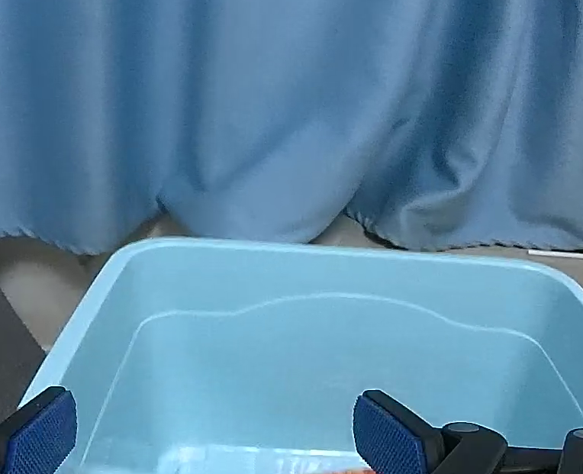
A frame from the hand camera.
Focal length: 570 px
<question>Please determine how far apart the surface at x=393, y=333 and the surface at x=259, y=395 are. I need it in cm.</question>
<answer>10.7 cm</answer>
<question>The surface at x=480, y=247 or the surface at x=393, y=333, farther from camera?</question>
<answer>The surface at x=480, y=247</answer>
<question>Depth reading at the surface at x=138, y=1, in cm?</question>
<answer>74.7 cm</answer>
<question>Find the distance between the surface at x=259, y=395 and the camera. I need it in cm.</question>
<answer>40.8 cm</answer>
<question>Say the depth of the surface at x=257, y=146. I need it in cm.</question>
<answer>77.2 cm</answer>
